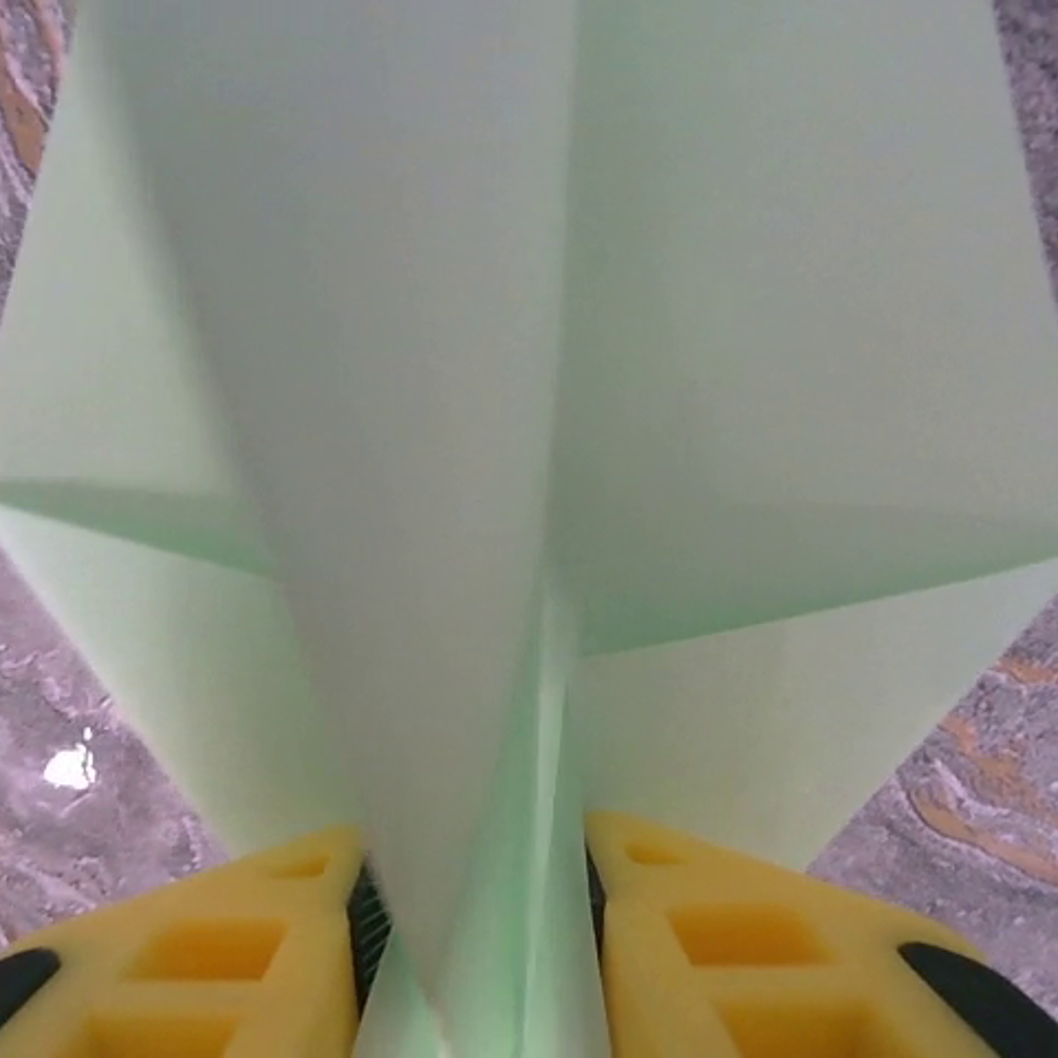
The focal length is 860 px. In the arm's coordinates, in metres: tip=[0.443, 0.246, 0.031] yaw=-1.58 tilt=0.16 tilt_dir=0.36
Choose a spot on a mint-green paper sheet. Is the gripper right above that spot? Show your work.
Mint-green paper sheet: pixel (525, 417)
Spot straight below the gripper: (486, 747)
Error right in the picture ≈ 0.005 m
Error up in the picture ≈ 0.044 m
Picture right, in the arm's axes = (cos(yaw), sin(yaw)) = (cos(-1.58), sin(-1.58)) = (-0.009, -1.000)
Picture up, in the arm's axes = (-sin(yaw), cos(yaw)) = (1.000, -0.009)
Move = error right * picture right + error up * picture up = 0.005 * (-0.009, -1.000) + 0.044 * (1.000, -0.009) = (0.044, -0.005) m
Goal = tip + move = (0.443, 0.246) + (0.044, -0.005) = (0.487, 0.241) m
Distance to move = sqrt(0.044^2 + (-0.005)^2) = 0.044 m
Lined up (within 0.02 m)? 0.044 >= 0.02, so no
